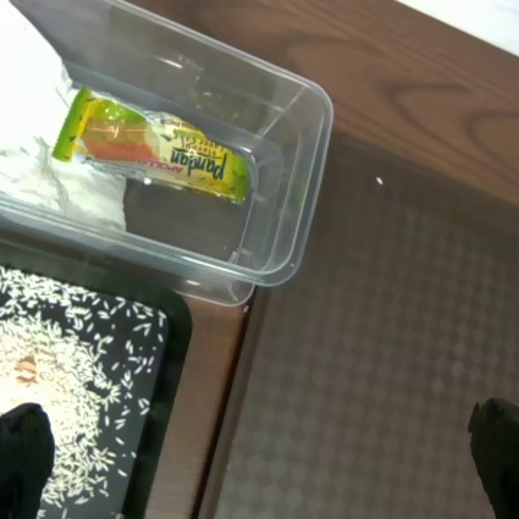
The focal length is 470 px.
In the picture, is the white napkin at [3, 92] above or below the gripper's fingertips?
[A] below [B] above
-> B
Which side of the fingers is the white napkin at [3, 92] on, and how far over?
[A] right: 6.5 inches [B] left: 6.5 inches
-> B
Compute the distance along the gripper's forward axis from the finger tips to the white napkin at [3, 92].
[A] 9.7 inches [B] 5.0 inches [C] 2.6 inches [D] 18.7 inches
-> A
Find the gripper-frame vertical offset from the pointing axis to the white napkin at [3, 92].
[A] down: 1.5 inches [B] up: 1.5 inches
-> B
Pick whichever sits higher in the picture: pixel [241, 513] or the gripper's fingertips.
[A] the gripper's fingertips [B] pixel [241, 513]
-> A
